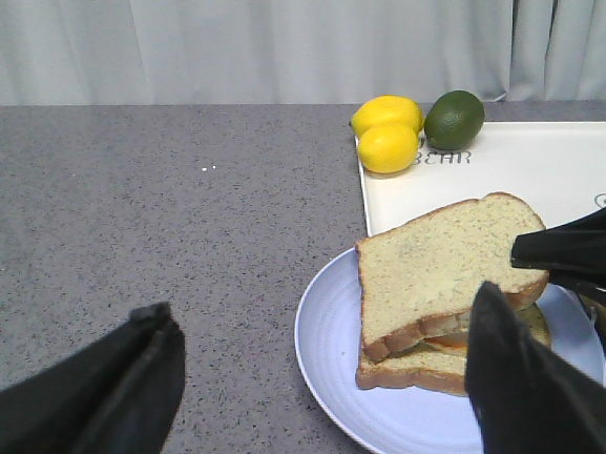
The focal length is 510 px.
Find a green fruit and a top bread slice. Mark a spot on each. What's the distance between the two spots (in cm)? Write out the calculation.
Green fruit: pixel (454, 121), depth ~ 61.3 cm
Top bread slice: pixel (423, 268), depth ~ 39.1 cm
Difference in the image plane ~ 17.4 cm
Depth difference = 61.3 - 39.1 = 22.2 cm
Total distance = sqrt(difference in the image plane**2 + depth difference**2) = sqrt(17.4**2 + 22.2**2) = 28.2 cm
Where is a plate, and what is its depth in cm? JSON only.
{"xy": [421, 430], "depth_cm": 35.2}
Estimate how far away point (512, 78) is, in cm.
75.6
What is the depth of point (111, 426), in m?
0.078
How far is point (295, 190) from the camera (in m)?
0.582
